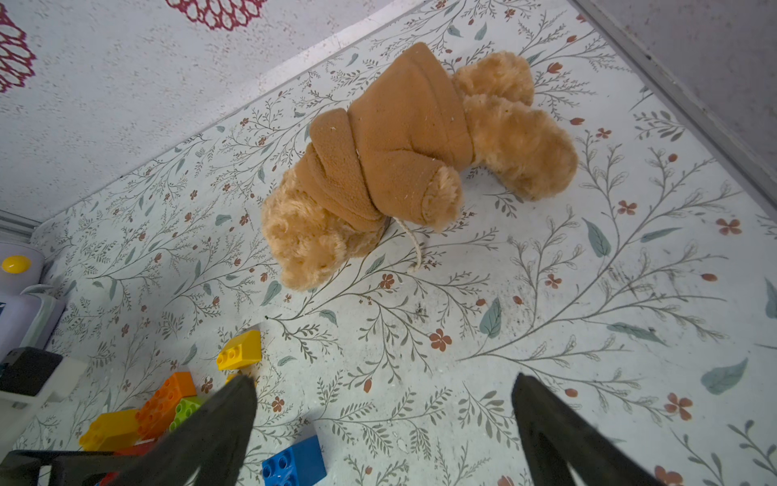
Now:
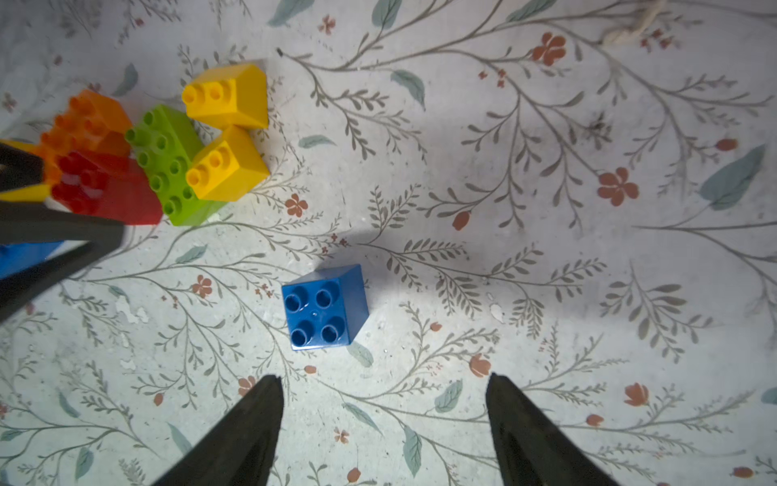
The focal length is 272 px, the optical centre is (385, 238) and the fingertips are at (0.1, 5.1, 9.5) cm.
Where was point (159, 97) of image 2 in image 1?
[206, 358]
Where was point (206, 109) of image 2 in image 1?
[227, 363]
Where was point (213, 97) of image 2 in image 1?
[230, 357]
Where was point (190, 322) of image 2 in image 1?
out of view
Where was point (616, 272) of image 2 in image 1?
[458, 393]
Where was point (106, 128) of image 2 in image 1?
[178, 394]
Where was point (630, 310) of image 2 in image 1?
[476, 417]
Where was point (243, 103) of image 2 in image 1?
[245, 354]
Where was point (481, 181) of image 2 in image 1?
[372, 357]
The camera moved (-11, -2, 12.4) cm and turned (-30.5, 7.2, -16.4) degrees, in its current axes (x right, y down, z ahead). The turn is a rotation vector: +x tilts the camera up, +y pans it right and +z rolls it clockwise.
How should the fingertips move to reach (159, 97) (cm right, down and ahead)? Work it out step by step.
Match in image 1: (206, 358)
Lens distortion: small, but non-square pixels can throw off triangulation
Estimated depth: about 18.6 cm
Right of the camera: about -15.5 cm
Down from the camera: about -9.0 cm
From the fingertips = (right, down, depth) - fingertips = (-15.5, -9.0, 18.6) - (0.1, 5.1, 9.5) = (-15.6, -14.1, 9.1) cm
Between the fingers? no
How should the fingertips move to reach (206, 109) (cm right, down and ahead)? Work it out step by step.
Match in image 1: (227, 363)
Lens distortion: small, but non-square pixels can throw off triangulation
Estimated depth: about 14.8 cm
Right of the camera: about -9.8 cm
Down from the camera: about -6.6 cm
From the fingertips = (right, down, depth) - fingertips = (-9.8, -6.6, 14.8) - (0.1, 5.1, 9.5) = (-9.9, -11.7, 5.3) cm
Between the fingers? no
